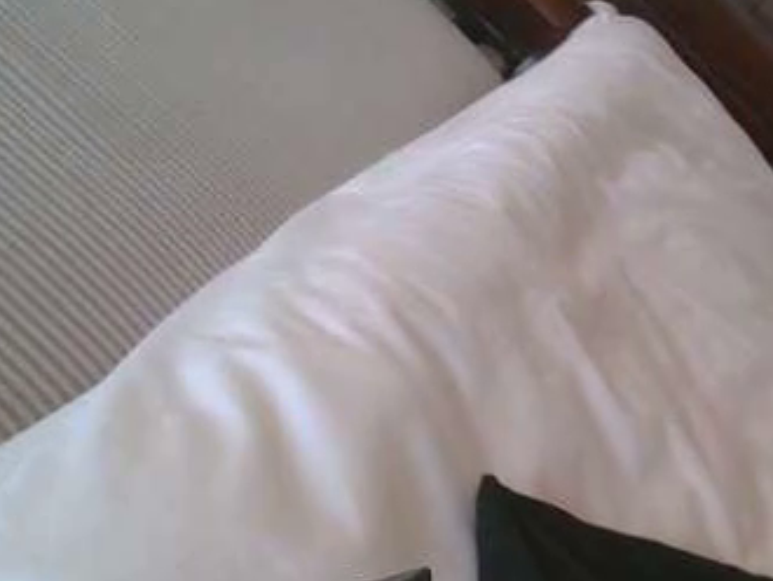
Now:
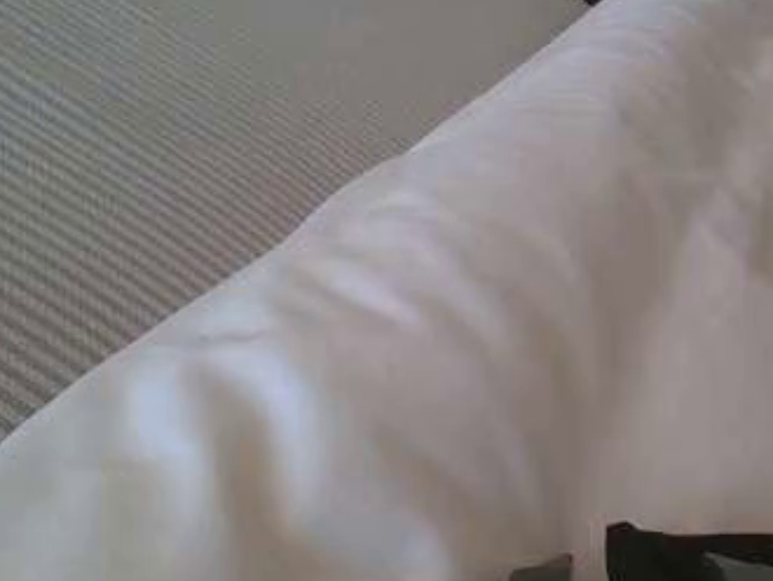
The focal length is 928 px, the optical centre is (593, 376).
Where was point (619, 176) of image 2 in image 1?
[500, 265]
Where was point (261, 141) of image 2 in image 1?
[211, 161]
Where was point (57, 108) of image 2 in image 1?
[54, 108]
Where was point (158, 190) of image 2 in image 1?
[129, 191]
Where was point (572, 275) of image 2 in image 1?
[459, 334]
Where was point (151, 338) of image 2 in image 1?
[178, 328]
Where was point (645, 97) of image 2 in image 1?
[528, 200]
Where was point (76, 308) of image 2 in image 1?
[64, 279]
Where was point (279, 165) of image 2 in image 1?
[225, 183]
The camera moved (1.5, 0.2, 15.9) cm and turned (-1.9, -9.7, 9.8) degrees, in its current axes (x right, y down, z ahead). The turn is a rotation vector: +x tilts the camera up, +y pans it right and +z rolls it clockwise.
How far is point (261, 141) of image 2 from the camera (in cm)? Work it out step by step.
Same point in image 1: (211, 161)
Lens distortion: small
Without the rotation = (211, 161) rotated by (1.9, 9.7, -9.8) degrees = (350, 193)
Disparity in x = 350 − 261 = 89 px
Pixels from centre = 350 − 593 = -243 px
Depth = (focal length × move right − pixels from centre × move ahead) / disparity = (928 × 1.5 − (-243) × 15.9) / 89 = (1392 − (-3863.7)) / 89 = 5255.7 / 89 = 59.1 cm
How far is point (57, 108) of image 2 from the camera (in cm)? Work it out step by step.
Same point in image 1: (54, 108)
Lens distortion: small
Without the rotation = (54, 108) rotated by (1.9, 9.7, -9.8) degrees = (207, 174)
Disparity in x = 207 − 57 = 150 px
Pixels from centre = 207 − 593 = -386 px
Depth = (focal length × move right − pixels from centre × move ahead) / disparity = (928 × 1.5 − (-386) × 15.9) / 150 = (1392 − (-6137.4)) / 150 = 7529.4 / 150 = 50.2 cm
